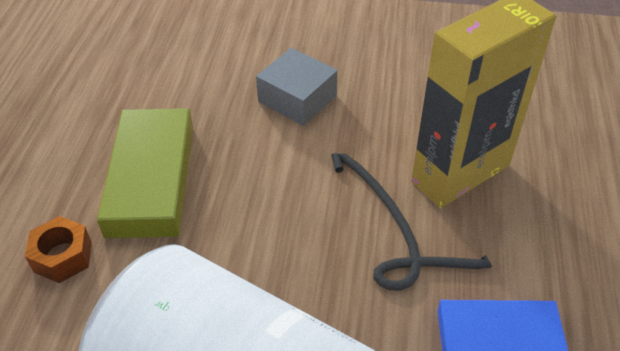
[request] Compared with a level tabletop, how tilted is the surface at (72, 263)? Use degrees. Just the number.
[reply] 90
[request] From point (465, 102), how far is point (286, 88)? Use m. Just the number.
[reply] 0.119
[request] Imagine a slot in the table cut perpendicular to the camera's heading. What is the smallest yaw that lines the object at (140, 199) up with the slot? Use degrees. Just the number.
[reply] 89
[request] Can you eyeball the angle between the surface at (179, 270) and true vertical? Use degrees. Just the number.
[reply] 65
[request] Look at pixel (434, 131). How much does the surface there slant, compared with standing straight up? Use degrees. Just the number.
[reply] 0
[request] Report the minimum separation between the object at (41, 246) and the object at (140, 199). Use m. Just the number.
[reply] 0.006
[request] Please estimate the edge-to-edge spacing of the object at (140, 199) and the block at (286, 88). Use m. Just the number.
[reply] 0.041
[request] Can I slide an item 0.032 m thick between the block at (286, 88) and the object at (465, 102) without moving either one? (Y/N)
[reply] Y
